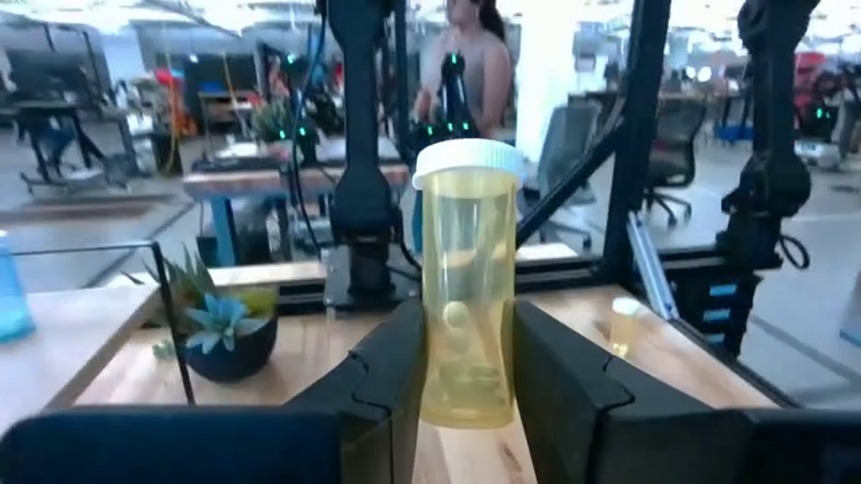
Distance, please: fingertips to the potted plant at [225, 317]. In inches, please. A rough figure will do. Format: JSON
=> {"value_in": 14}
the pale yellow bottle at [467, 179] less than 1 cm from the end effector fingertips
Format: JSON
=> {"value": false}
